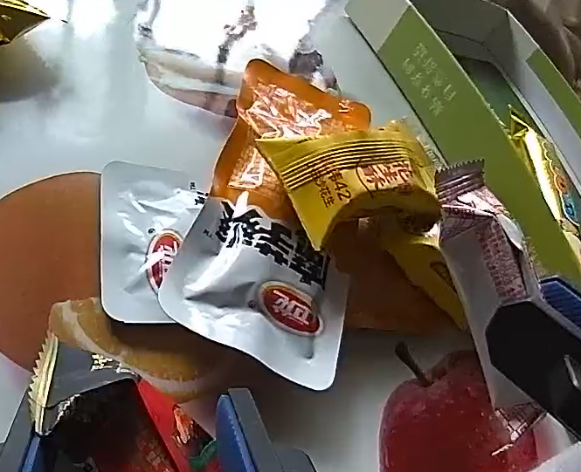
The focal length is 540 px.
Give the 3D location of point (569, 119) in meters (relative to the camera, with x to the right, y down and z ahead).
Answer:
(0.196, -0.078, 0.328)

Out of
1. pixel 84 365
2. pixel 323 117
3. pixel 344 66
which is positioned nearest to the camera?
pixel 84 365

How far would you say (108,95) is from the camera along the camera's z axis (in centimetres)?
17.6

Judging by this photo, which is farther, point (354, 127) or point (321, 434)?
point (354, 127)

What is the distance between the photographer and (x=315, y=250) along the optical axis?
149mm

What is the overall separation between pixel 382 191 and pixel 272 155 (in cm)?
3.5

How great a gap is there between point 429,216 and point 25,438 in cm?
14.7

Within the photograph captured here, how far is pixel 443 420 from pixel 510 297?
7.1 cm

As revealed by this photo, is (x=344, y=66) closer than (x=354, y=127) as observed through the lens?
No

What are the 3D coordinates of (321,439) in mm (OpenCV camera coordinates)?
(11, 58, 148)

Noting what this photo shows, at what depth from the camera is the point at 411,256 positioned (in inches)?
7.08

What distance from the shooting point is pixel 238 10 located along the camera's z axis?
9.66 inches

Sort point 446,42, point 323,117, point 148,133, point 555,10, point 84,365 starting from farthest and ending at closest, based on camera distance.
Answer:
point 555,10, point 446,42, point 323,117, point 148,133, point 84,365

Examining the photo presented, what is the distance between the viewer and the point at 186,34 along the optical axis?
8.49 inches

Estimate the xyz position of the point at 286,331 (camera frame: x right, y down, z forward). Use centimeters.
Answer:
(-0.1, 2.6, 14.5)

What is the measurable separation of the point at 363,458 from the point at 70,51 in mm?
173

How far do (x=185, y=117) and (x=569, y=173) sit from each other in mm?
267

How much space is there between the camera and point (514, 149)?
21.8 cm

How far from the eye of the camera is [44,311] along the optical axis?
12.6cm

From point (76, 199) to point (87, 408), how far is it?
7.0 cm

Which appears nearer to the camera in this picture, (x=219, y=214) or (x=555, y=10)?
(x=219, y=214)

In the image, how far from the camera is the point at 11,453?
82 mm

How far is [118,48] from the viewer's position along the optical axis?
0.192m
